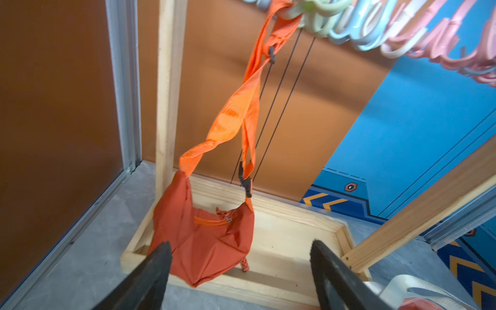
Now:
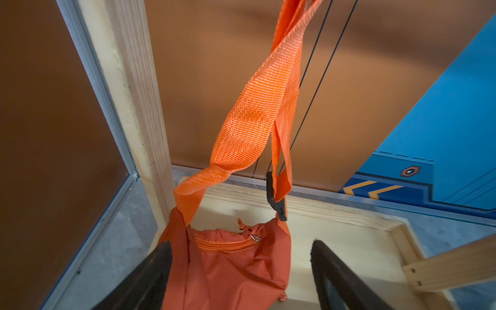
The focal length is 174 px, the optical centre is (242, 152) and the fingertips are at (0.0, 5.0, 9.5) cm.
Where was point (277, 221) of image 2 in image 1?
[245, 201]
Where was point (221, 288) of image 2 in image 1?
[200, 244]
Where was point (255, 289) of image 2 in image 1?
[224, 249]
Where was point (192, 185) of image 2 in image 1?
[195, 151]
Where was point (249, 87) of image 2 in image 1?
[231, 99]
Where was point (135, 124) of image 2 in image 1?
[166, 106]
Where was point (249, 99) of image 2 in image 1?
[231, 105]
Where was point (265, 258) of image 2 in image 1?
[234, 231]
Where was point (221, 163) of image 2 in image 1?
[213, 138]
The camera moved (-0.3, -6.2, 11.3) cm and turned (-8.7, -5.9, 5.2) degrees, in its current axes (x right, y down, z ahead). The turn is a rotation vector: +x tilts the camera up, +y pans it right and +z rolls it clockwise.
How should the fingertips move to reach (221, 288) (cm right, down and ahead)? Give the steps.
Match in image 1: (200, 244)
Lens distortion: small
Without the rotation = (200, 244) rotated by (8.7, 5.9, -5.2) degrees = (227, 214)
Shift in y = 214 - 288 = -74 px
Pixels from centre = 214 - 152 = 62 px
Depth = (focal length · move down - pixels from centre · move ahead) / shift = (174 · (-6.2) - 62 · 11.3) / (-74) = (-1078.8 - 700.6) / (-74) = -1779.4 / (-74) = 24.0 cm
Right of the camera ≈ -3.0 cm
Down from the camera ≈ 17.7 cm
Offset = (right, down, depth) - fingertips = (-3.0, 17.7, 24.0) - (0.0, 5.0, 9.5) = (-3.0, 12.7, 14.5) cm
Would closing now pinch that exact spot? no
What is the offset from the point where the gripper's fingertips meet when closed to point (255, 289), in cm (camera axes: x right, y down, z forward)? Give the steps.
Match in image 1: (224, 249)
Lens distortion: small
Without the rotation = (224, 249) rotated by (8.7, 5.9, -5.2) degrees = (250, 217)
Shift in y = 217 - 289 = -72 px
Pixels from centre = 217 - 152 = 65 px
Depth = (focal length · move down - pixels from centre · move ahead) / shift = (174 · (-6.2) - 65 · 11.3) / (-72) = (-1078.8 - 734.5) / (-72) = -1813.3 / (-72) = 25.2 cm
Right of the camera ≈ 1.9 cm
Down from the camera ≈ 18.7 cm
Offset = (right, down, depth) - fingertips = (1.9, 18.7, 25.2) - (0.0, 5.0, 9.5) = (1.9, 13.7, 15.7) cm
Would closing now pinch that exact spot? no
